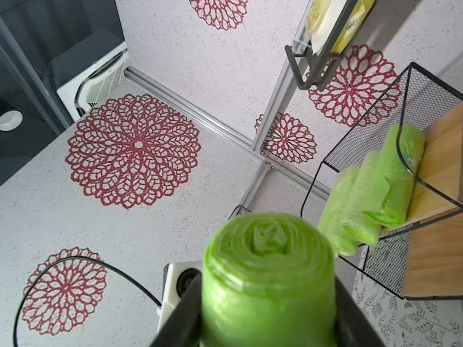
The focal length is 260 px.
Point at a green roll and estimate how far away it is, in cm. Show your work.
Pixel: (269, 274)
Edges: (202, 296), (334, 296)
Apparent span = 334 - 202 = 132 px
Actual span: about 3.7 cm
Distance = focal length * actual span / apparent span = 260 * 3.7 / 132 = 7.3 cm
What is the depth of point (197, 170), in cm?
84.2
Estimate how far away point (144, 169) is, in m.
0.799
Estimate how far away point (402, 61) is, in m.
0.507
